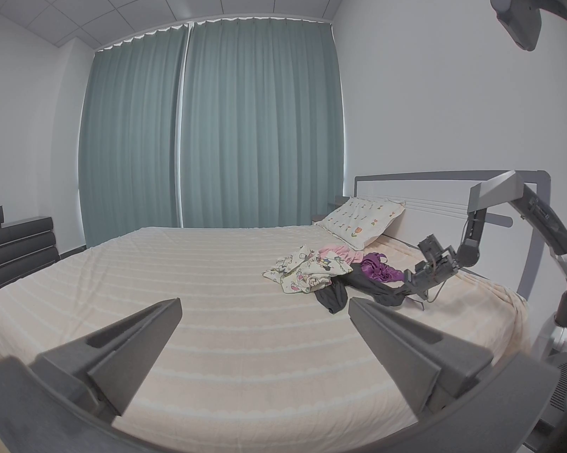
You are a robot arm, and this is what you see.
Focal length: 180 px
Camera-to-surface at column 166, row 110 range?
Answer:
1.51 metres
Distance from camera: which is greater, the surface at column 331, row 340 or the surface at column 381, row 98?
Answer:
the surface at column 381, row 98
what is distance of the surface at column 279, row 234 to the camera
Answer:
1.38 metres
